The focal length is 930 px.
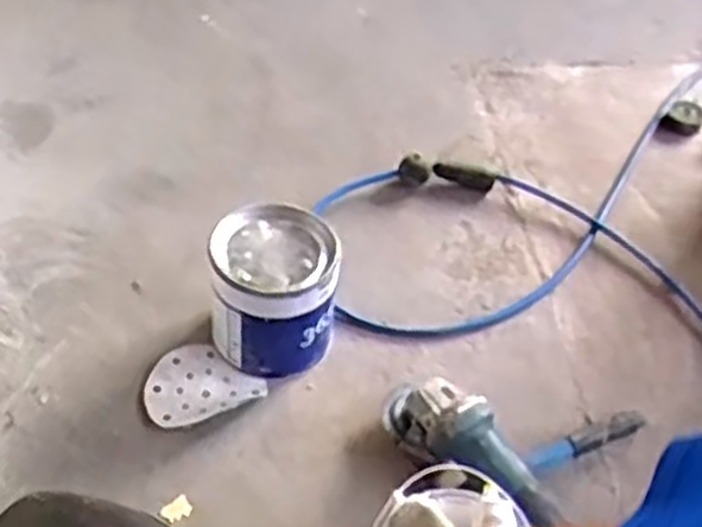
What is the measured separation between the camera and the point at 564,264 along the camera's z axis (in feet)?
4.413

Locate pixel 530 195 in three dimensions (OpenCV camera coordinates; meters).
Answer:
(0.272, -0.104, 1.440)

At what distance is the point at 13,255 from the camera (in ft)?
4.155

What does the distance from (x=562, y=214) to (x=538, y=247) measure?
87 mm

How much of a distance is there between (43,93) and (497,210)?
0.789m

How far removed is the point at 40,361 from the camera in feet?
3.637

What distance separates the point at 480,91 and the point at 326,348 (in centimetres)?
81.1

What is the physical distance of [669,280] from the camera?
135.4cm

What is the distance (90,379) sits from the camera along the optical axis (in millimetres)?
1095

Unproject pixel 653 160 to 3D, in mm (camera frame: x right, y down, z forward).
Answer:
(521, -177, 1653)

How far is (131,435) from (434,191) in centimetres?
62.2

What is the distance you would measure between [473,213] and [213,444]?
0.567 meters

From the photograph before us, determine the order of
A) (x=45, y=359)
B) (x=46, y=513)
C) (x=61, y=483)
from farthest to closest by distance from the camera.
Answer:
(x=45, y=359) > (x=61, y=483) > (x=46, y=513)

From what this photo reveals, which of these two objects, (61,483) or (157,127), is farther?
(157,127)

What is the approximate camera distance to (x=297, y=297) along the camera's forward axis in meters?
1.031

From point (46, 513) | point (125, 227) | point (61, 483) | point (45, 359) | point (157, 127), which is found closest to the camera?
point (46, 513)

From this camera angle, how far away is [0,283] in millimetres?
1205

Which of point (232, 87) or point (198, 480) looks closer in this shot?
point (198, 480)

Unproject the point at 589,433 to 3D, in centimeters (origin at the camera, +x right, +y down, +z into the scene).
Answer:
(27.4, 19.7, 109.1)

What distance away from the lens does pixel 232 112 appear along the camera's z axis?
1523mm

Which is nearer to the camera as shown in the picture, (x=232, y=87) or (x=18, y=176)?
(x=18, y=176)

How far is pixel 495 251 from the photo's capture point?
4.397 feet

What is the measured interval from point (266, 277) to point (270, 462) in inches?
8.32
